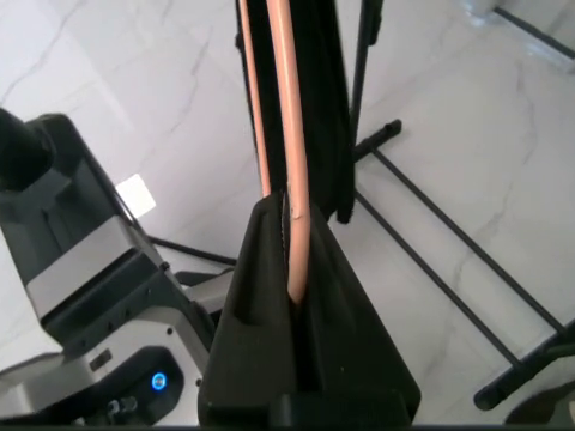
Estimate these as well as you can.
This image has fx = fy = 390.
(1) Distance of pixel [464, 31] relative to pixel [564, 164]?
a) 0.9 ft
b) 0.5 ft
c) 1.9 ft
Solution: c
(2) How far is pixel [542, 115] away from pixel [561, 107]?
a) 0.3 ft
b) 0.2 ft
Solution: b
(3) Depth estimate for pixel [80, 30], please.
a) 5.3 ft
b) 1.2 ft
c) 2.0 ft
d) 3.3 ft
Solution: a
